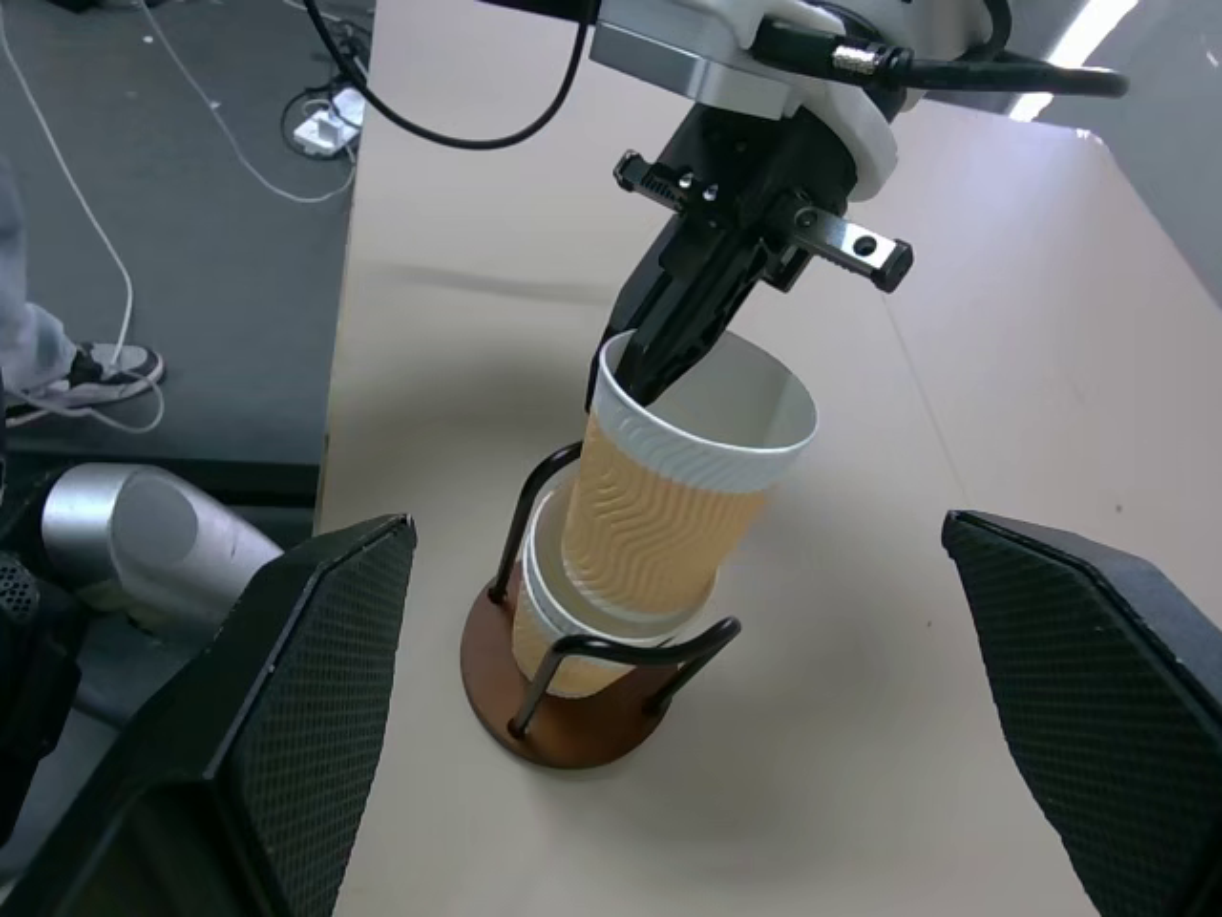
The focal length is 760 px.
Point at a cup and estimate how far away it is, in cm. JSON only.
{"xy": [676, 472], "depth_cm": 21.5}
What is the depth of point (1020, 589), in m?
0.085
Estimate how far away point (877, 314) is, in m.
0.551
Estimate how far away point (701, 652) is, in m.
0.243
